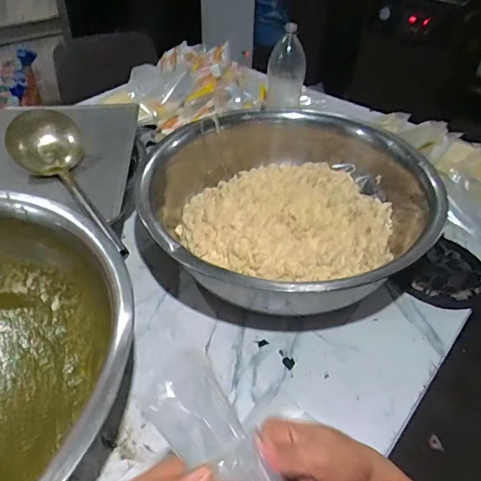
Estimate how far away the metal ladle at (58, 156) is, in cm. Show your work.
Opposite edges: (4, 143), (129, 253)
Physical size ~ 29.3 cm
Size in pixels = sqrt((129 - 4)**2 + (253 - 143)**2) = 167 px
Focal length ~ 470 px
Depth = focal length * physical size / size in pixels = 470 * 29.3 / 167 = 82.5 cm
